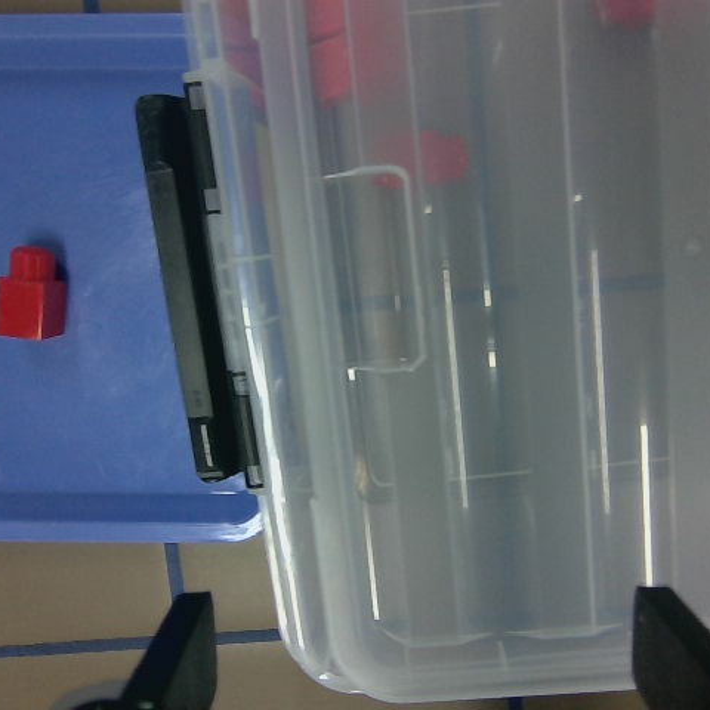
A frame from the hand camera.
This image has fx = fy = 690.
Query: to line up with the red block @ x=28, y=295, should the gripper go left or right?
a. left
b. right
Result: a
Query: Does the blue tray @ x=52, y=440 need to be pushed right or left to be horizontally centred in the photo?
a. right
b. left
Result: a
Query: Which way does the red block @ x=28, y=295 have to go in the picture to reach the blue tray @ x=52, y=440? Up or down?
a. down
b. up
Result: a
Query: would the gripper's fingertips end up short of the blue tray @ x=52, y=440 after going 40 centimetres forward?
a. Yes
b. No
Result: b
